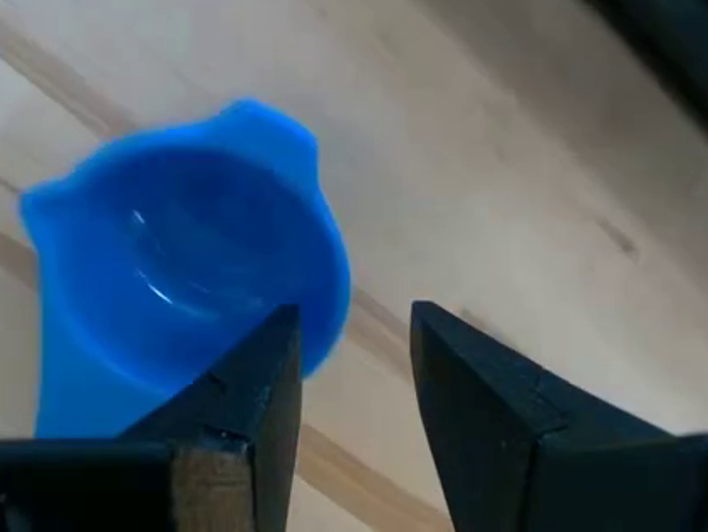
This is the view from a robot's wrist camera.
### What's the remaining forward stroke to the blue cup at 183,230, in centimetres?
Roughly 2.6 centimetres

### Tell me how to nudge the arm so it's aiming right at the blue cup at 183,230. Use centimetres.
4.1 centimetres left / 1.0 centimetres up

